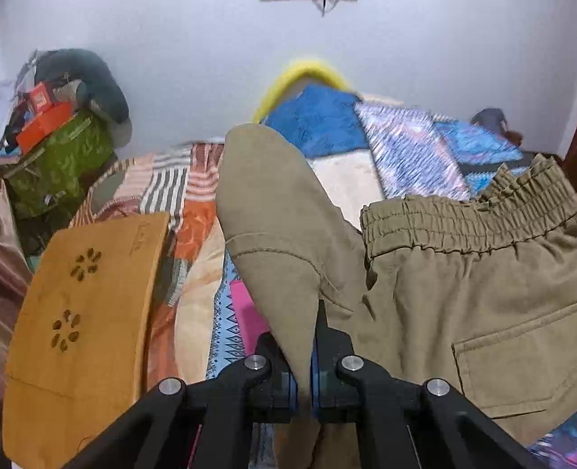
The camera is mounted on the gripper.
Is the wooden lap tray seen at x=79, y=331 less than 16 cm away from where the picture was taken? nope
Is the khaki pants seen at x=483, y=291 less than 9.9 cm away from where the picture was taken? nope
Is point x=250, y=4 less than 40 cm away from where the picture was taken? nope
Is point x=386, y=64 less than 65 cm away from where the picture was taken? nope
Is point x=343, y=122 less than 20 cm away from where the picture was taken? nope
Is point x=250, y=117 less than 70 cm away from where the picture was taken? nope
